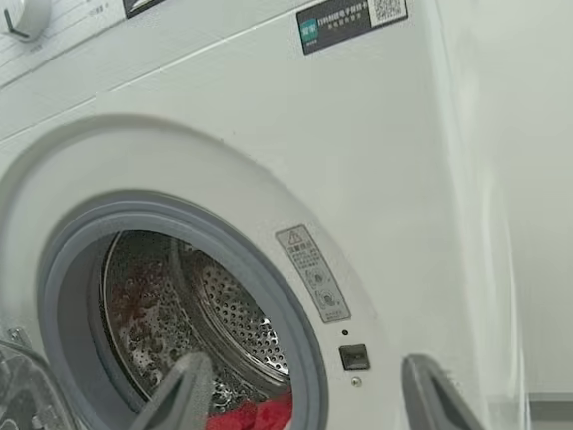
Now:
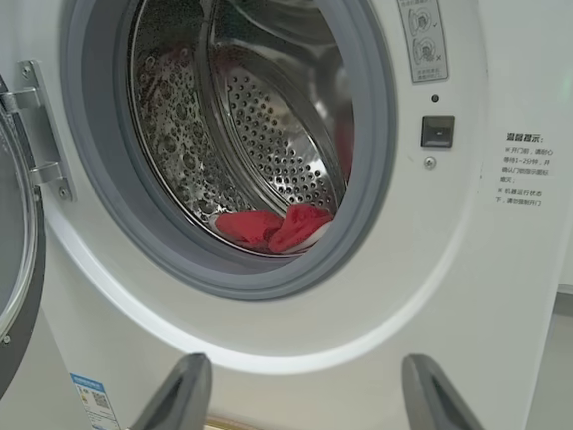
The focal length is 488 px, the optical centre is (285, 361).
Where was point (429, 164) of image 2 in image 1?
[356, 382]
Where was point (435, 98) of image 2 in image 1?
[345, 332]
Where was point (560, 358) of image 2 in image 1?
out of view
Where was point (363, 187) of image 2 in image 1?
[306, 404]
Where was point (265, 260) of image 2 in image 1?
out of view
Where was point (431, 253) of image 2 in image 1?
out of view
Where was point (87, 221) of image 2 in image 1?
out of view
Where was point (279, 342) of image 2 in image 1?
out of view
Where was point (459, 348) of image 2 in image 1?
out of view
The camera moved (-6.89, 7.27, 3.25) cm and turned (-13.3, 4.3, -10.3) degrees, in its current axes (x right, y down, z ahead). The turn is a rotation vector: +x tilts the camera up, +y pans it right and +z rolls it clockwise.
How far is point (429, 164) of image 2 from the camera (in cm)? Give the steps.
Match in image 1: (356, 382)
Lens distortion: small
With the camera's turn undone = (356, 382) rotated by (13.3, -4.3, 10.3) degrees = (325, 278)
Shift in y = 278 - 164 = 114 px
Pixels from centre = 278 - 361 = -83 px
Depth = (focal length * move down - pixels from centre * move ahead) / shift = (488 * 7.27 - (-83) * 3.25) / 114 = (3547.76 - (-269.75)) / 114 = 3817.51 / 114 = 33.5 cm
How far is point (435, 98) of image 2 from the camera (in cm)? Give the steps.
Match in image 1: (345, 332)
Lens distortion: small
With the camera's turn undone = (345, 332) rotated by (13.3, -4.3, 10.3) degrees = (325, 224)
Shift in y = 224 - 98 = 126 px
Pixels from centre = 224 - 361 = -137 px
Depth = (focal length * move down - pixels from centre * move ahead) / shift = (488 * 7.27 - (-137) * 3.25) / 126 = (3547.76 - (-445.25)) / 126 = 3993.01 / 126 = 31.7 cm
